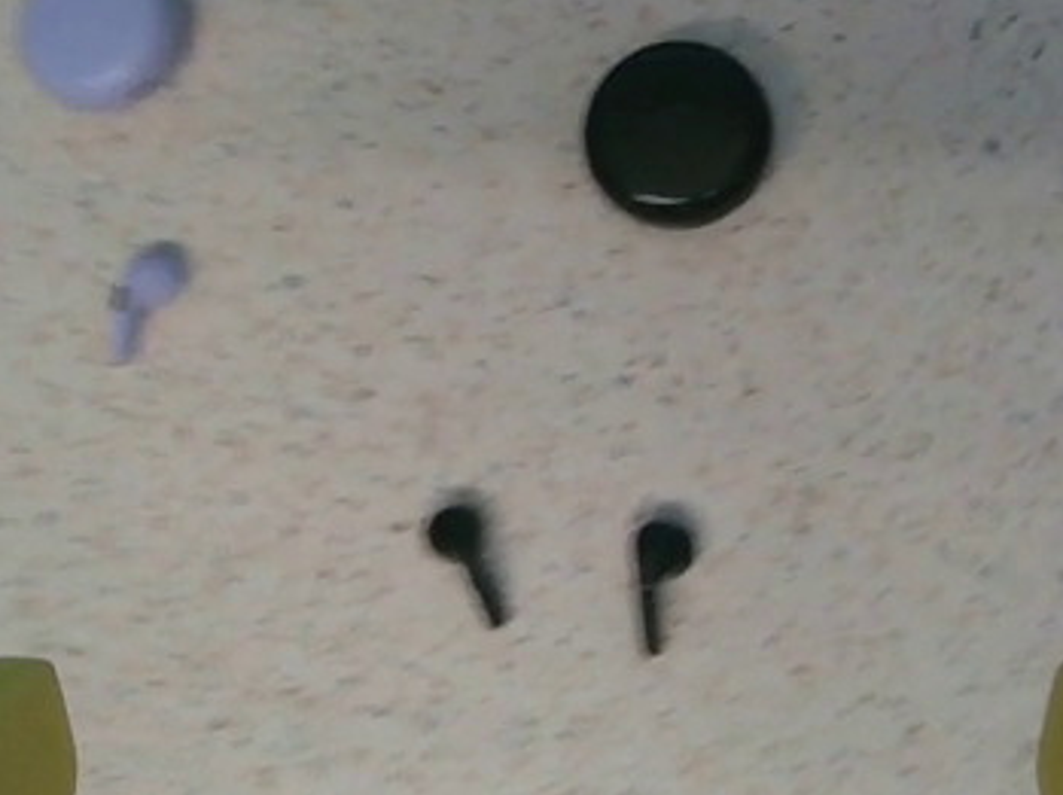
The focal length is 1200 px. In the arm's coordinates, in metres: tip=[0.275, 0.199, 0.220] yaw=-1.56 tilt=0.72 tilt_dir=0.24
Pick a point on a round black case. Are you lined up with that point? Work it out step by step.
Round black case: pixel (677, 132)
Spot straight below the gripper: (718, 613)
Gap right in the image ≈ -0.004 m
Gap up in the image ≈ 0.117 m
Image right, in the arm's axes = (cos(yaw), sin(yaw)) = (cos(-1.56), sin(-1.56)) = (0.011, -1.000)
Image up, in the arm's axes = (-sin(yaw), cos(yaw)) = (1.000, 0.011)
Move = gap right × image right + gap up × image up = -0.004 × (0.011, -1.000) + 0.117 × (1.000, 0.011) = (0.117, 0.005) m
Target = tip + move = (0.275, 0.199) + (0.117, 0.005) = (0.392, 0.204) m
Length of the move = √(0.117² + 0.005²) = 0.117 m
Lined up (within 0.02 m)? 0.117 ≥ 0.02, so no
